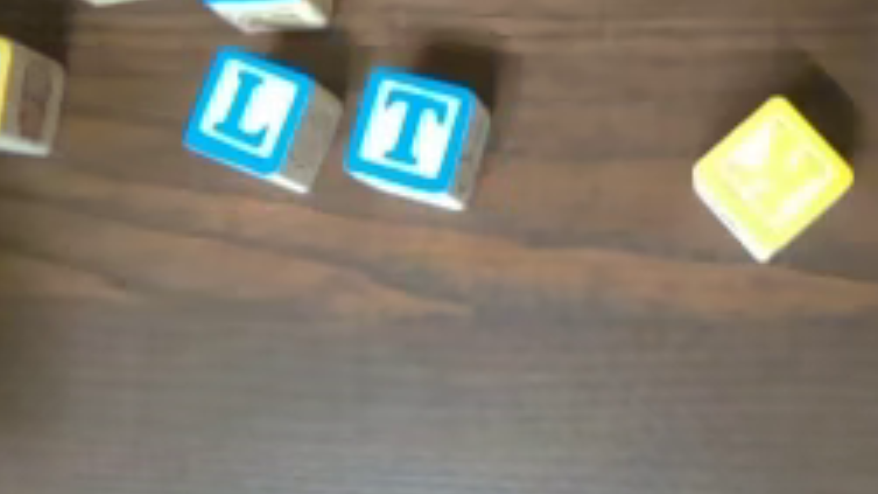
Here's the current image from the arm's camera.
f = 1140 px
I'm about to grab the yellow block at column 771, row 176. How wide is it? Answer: About 3.4 centimeters.
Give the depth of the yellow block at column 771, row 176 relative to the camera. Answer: About 29.1 centimeters.
